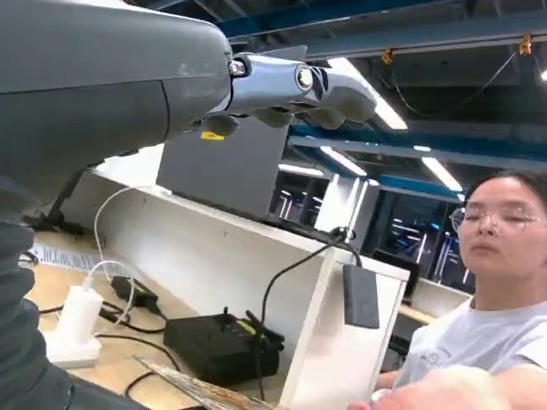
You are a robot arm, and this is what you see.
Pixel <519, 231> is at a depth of 588 mm.
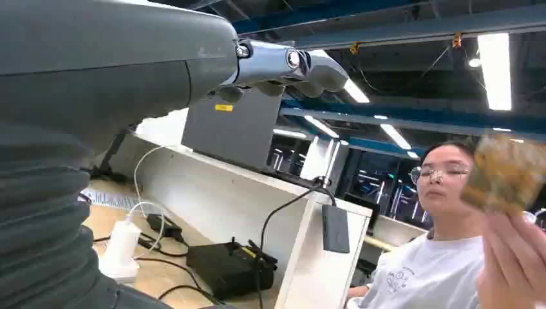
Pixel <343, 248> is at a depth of 403 mm.
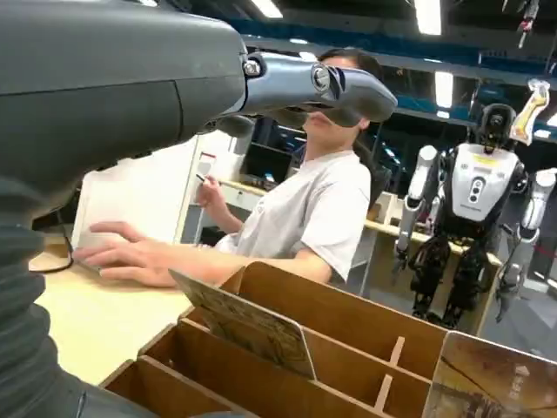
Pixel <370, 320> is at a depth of 190 mm.
